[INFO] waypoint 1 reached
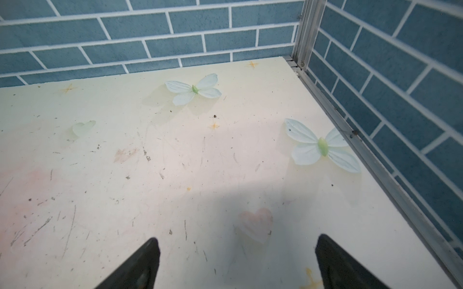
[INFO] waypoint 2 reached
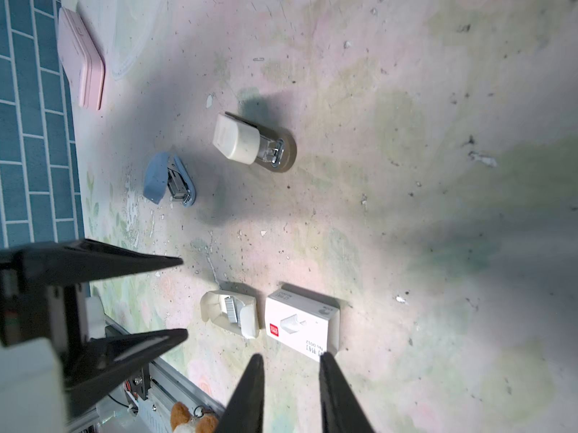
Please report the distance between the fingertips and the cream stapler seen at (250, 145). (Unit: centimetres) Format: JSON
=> {"answer_cm": 11.5}
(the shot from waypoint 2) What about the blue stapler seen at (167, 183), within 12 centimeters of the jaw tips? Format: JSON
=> {"answer": false}
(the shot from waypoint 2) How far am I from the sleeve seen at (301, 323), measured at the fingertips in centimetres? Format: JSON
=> {"answer_cm": 7.5}
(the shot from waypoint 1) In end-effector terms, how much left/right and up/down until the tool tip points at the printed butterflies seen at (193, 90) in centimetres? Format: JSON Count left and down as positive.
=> {"left_cm": 7.7, "down_cm": -4.4}
